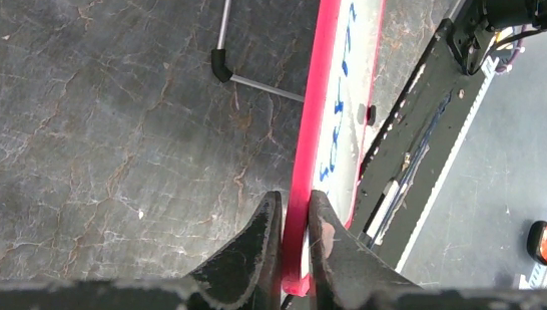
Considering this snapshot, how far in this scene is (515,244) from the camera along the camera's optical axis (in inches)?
26.35

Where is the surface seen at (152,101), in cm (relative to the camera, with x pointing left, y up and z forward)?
(8.4, 3.7, 30.7)

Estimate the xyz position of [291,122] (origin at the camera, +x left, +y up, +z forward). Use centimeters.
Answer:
(-1.6, 2.8, 38.2)

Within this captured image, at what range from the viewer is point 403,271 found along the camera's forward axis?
0.49 meters

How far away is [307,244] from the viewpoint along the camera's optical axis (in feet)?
0.33

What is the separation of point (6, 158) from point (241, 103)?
16.4cm

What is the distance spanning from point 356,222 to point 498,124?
31.2 centimetres

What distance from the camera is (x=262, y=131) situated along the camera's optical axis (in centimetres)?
36.4

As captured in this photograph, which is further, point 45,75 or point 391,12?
point 391,12

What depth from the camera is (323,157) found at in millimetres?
143

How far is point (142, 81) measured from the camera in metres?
0.30

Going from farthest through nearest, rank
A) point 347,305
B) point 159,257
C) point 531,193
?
point 531,193 > point 159,257 > point 347,305

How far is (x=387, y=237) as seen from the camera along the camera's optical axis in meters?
0.47

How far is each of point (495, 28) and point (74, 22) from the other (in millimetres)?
498

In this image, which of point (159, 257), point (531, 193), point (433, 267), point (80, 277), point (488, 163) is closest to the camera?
point (80, 277)

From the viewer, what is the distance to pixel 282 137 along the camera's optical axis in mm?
376

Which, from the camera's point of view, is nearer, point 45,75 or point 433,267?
point 45,75

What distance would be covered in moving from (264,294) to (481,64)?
0.57m

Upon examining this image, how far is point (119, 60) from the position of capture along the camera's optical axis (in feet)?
0.96

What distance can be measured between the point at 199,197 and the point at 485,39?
43.7 centimetres

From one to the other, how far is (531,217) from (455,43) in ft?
1.22

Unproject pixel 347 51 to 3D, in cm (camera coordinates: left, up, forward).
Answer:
(-2.9, 4.0, 16.7)

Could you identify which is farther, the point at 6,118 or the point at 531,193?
the point at 531,193
